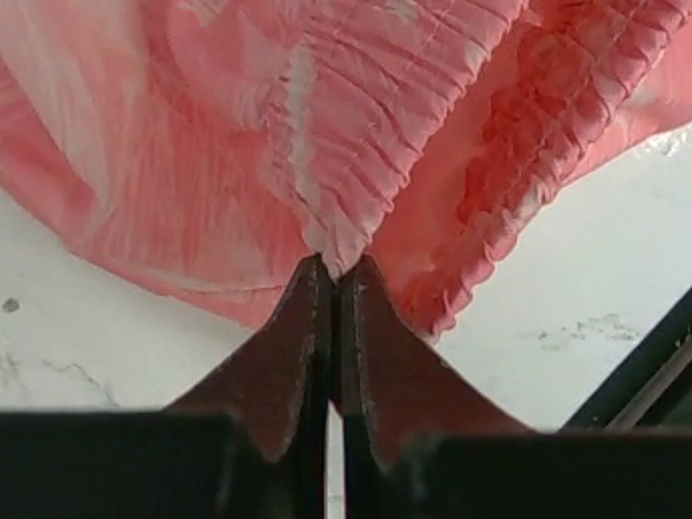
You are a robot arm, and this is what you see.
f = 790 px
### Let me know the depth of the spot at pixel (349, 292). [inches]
Approximately 4.7 in.

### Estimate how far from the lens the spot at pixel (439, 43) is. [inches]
Looks like 5.3 in.

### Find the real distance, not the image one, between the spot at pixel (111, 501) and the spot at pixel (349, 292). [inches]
Straight line: 3.4 in.

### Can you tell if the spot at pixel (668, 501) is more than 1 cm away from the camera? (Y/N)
Y

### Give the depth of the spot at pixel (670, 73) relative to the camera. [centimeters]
The depth is 22.0 cm.

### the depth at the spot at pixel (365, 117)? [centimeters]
13.7 cm.

